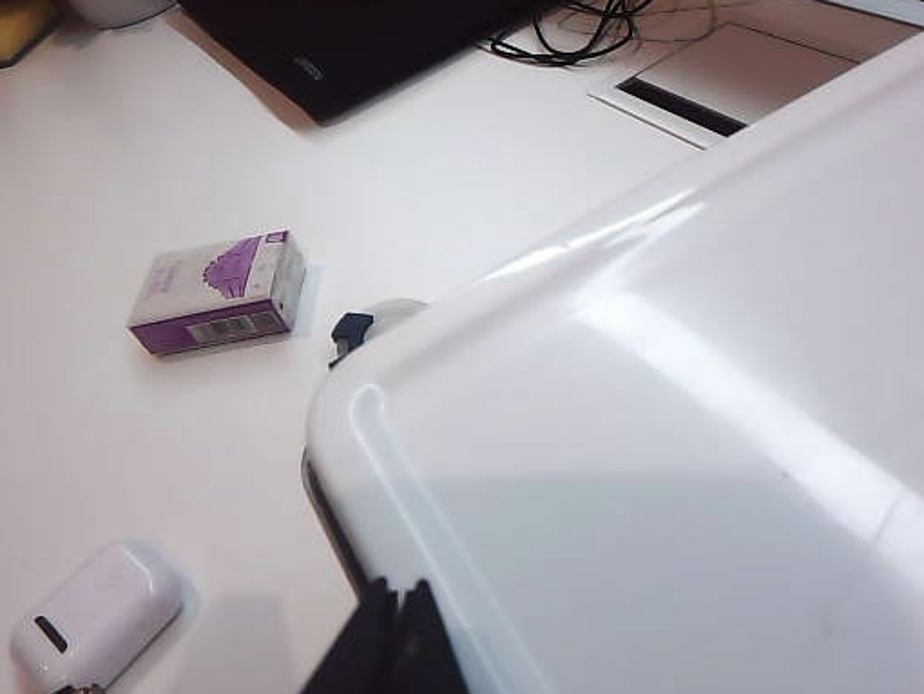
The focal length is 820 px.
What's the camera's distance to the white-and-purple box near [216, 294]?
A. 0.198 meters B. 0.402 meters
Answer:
B. 0.402 meters
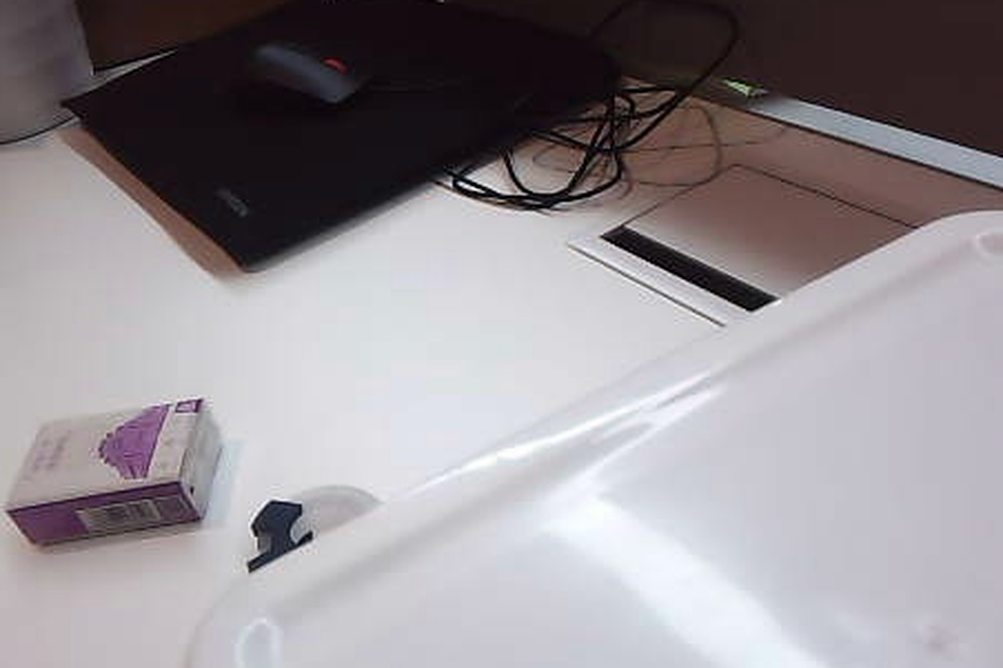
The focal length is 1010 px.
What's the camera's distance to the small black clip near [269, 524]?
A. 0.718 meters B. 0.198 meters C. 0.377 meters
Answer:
C. 0.377 meters
